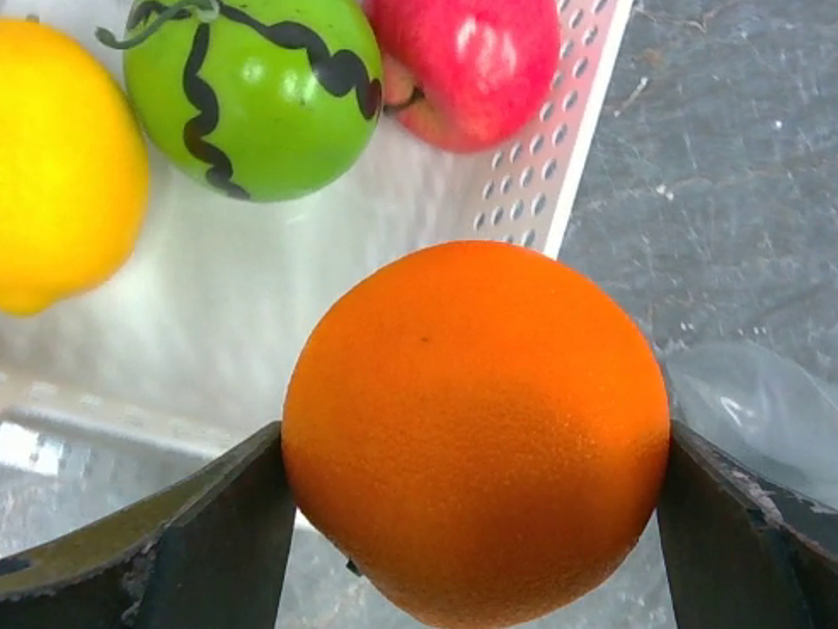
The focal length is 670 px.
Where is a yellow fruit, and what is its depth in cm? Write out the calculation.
Location: (38, 145)
Edges: (39, 24), (39, 311)
Apparent size = 311 − 24 = 287 px
Real size ≈ 8.2 cm
Depth = focal length × real size / apparent size = 670 × 8.2 / 287 = 19.1 cm
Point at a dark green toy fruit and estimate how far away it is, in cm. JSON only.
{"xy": [254, 55], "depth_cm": 19.4}
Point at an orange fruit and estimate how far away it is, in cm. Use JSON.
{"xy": [477, 408], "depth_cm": 10.8}
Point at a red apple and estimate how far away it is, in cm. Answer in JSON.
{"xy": [462, 16], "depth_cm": 23.8}
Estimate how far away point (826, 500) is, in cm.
44.8
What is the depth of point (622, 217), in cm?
36.3
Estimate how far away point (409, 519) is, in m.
0.108
